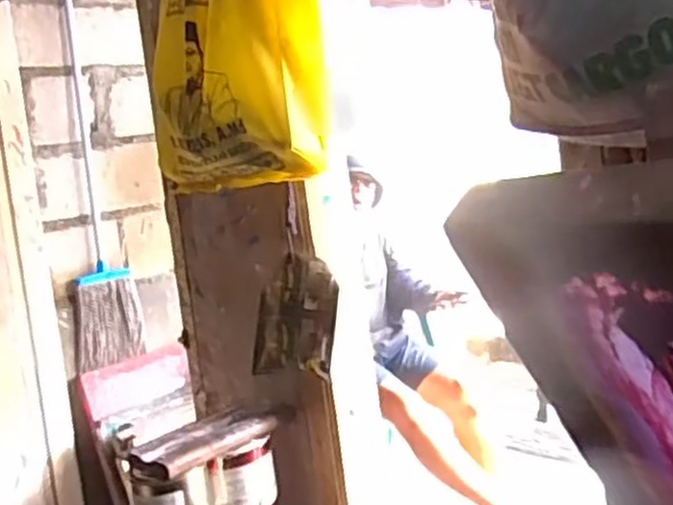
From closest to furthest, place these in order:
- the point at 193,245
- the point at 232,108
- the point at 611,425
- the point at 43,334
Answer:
the point at 611,425 → the point at 232,108 → the point at 193,245 → the point at 43,334

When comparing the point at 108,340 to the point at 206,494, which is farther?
the point at 108,340

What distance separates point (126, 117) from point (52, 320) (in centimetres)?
65.1

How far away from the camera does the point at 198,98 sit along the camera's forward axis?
0.95 meters

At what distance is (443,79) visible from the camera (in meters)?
2.59

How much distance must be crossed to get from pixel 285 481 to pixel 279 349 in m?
0.25

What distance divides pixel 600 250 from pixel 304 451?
0.92 meters

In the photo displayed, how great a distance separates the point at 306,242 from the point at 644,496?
69.9 centimetres

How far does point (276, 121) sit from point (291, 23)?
0.14 meters

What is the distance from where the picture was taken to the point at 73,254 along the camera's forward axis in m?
2.03

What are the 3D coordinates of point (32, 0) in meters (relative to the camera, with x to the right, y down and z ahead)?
(-0.838, -0.693, 1.965)

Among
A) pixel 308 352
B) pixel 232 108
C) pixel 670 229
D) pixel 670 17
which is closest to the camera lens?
pixel 670 229

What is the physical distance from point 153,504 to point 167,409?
1112 millimetres

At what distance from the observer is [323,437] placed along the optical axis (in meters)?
1.11

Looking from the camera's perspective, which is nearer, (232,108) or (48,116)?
(232,108)

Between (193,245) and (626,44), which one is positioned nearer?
(626,44)

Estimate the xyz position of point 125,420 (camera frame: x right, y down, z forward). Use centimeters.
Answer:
(-55.9, 44.2, 199.4)

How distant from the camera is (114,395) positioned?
2073mm

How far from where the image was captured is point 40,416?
189.6 centimetres

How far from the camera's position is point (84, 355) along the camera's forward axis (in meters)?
2.05

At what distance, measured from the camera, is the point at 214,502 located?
3.376 ft

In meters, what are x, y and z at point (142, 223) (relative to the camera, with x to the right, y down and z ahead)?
(-0.577, -0.087, 2.185)

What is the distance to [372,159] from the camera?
2.31 m
